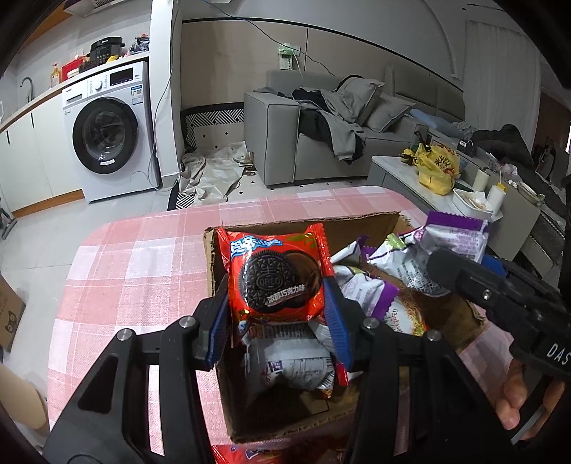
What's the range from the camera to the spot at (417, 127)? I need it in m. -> Seen from the camera, the spot at (417, 127) lies at a depth of 2.001 m.
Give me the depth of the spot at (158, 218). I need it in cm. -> From the lens, the spot at (158, 218) is about 48.9 cm away.
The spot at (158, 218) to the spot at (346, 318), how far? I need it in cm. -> The spot at (158, 218) and the spot at (346, 318) are 52.9 cm apart.
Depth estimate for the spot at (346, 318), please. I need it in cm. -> The spot at (346, 318) appears at a camera distance of 7.8 cm.
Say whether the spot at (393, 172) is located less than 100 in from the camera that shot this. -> yes
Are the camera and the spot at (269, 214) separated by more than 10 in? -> yes
